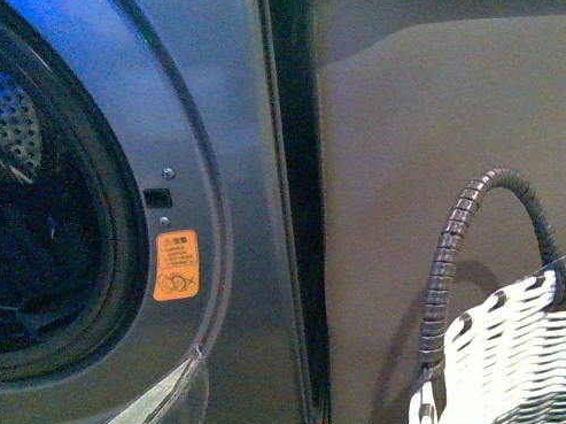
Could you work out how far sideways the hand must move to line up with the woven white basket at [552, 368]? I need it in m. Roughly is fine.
0.15 meters to the right
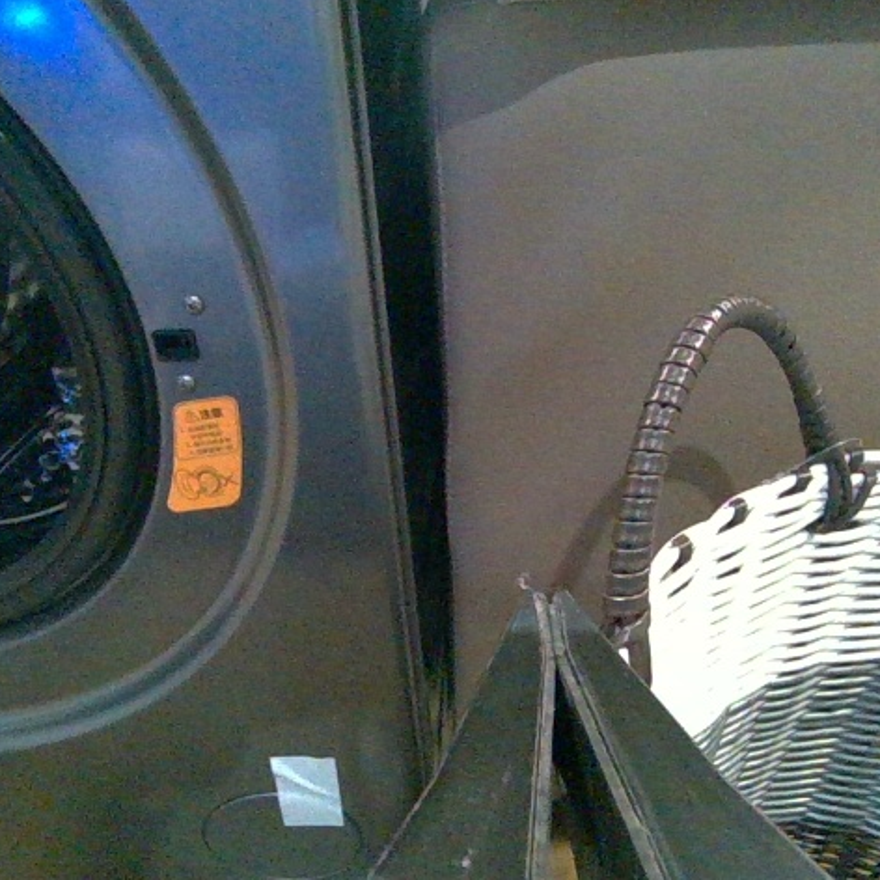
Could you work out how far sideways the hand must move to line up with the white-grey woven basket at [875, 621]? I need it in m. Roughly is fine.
0.19 meters to the right
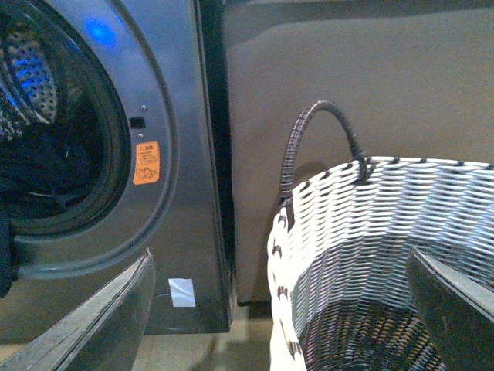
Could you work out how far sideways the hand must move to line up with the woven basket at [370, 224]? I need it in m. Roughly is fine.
0.16 meters to the right
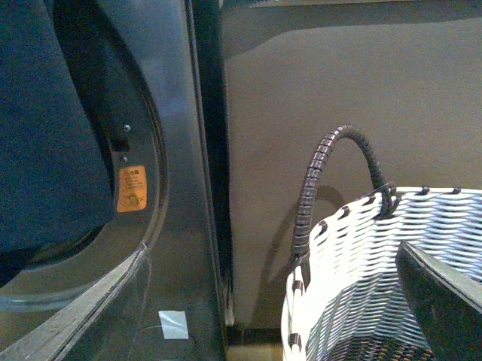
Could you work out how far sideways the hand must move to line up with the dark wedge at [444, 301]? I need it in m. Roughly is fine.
0.05 meters to the right
